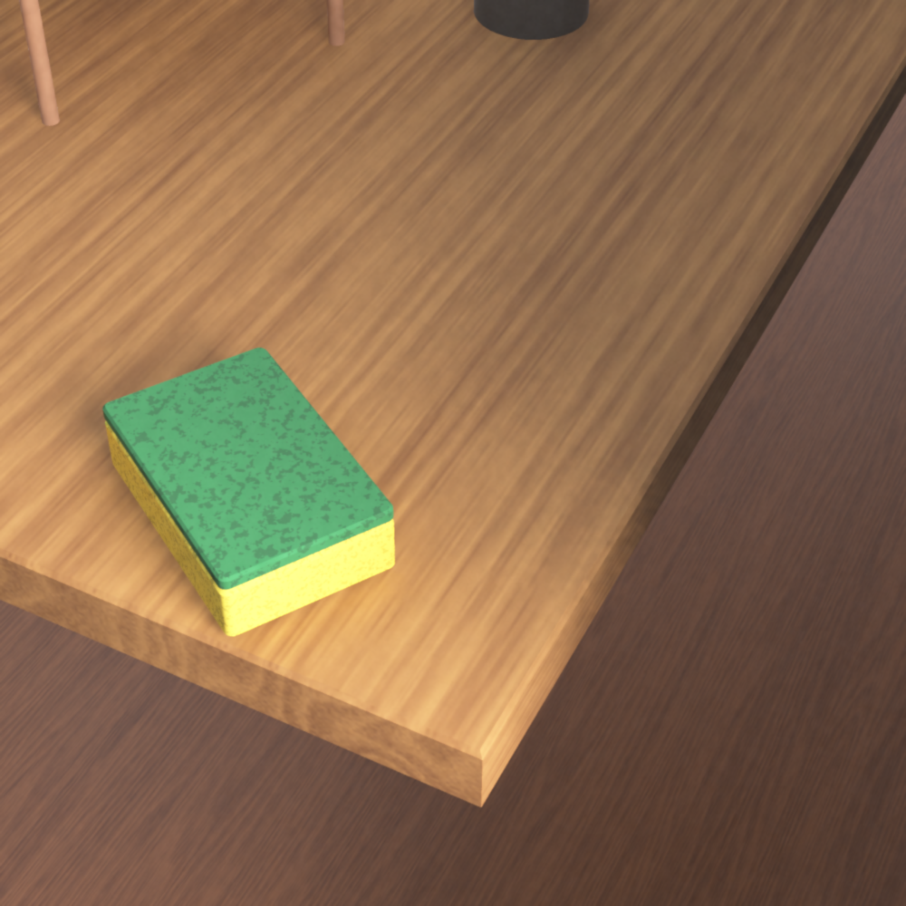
Need depth of pixel (530, 26) from the camera. Answer in cm. Digits only.
84.7
Looking at this photo, what's the depth of the sponge @ (249, 489) (cm)? Digits only.
57.4
What's the spatial distance between the sponge @ (249, 489) and pixel (464, 247) (cm)? Digits only.
19.6
